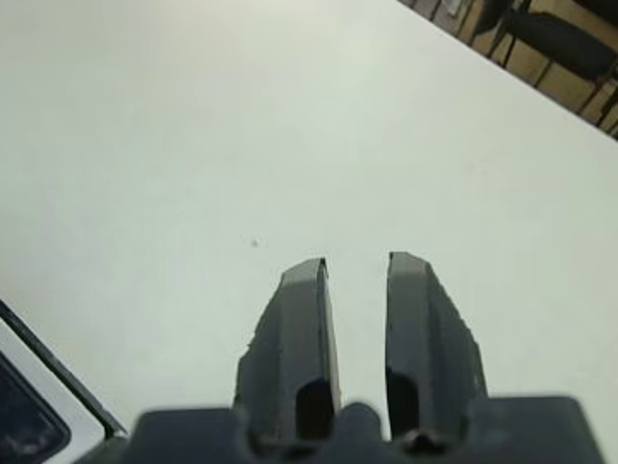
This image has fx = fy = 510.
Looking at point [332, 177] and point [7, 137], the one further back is point [332, 177].
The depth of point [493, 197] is 356 mm.
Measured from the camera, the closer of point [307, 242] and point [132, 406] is point [132, 406].
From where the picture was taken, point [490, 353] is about 242 mm away.
